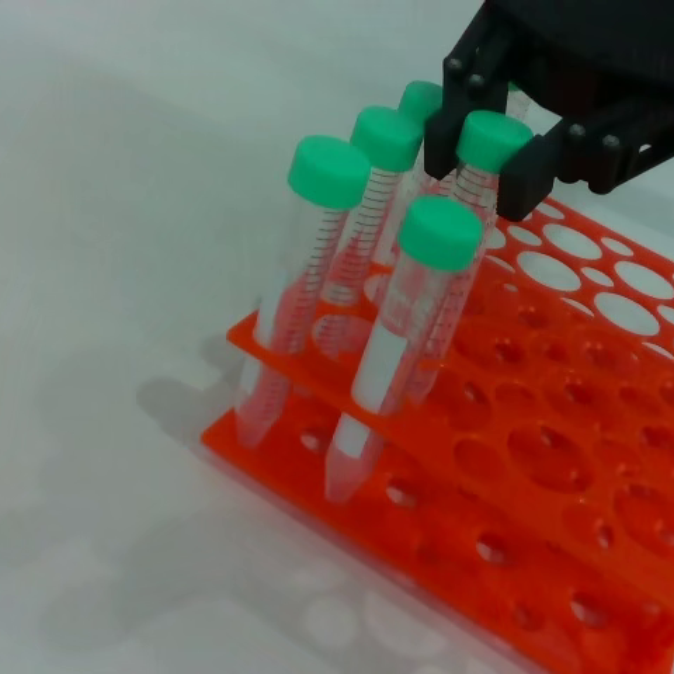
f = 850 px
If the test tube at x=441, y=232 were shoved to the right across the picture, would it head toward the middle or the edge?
the edge
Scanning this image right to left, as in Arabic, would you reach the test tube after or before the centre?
before
